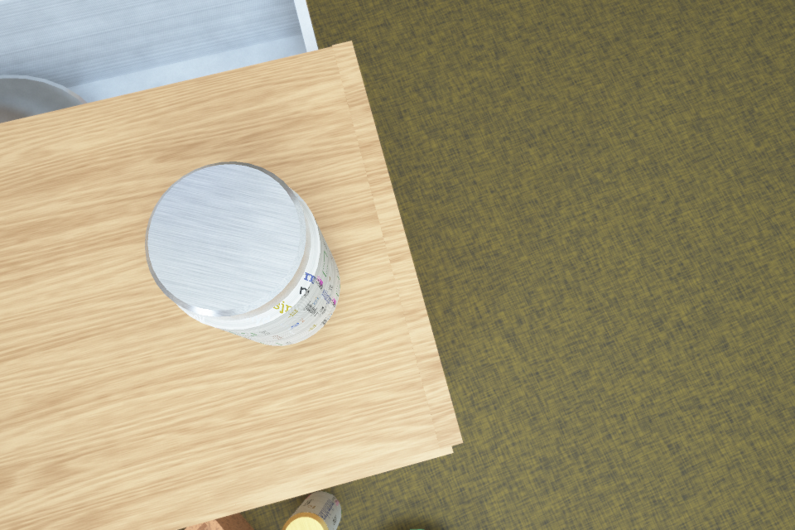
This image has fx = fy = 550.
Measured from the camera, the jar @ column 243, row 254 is 198 millimetres away.
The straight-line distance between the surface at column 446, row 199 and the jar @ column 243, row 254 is 628 millimetres.
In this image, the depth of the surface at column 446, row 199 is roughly 806 millimetres.
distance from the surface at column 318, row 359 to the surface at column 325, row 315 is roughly 31 millimetres
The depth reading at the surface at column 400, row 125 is 832 millimetres.
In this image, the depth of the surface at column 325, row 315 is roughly 278 millimetres.
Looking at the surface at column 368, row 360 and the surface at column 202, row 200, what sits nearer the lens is the surface at column 202, row 200.
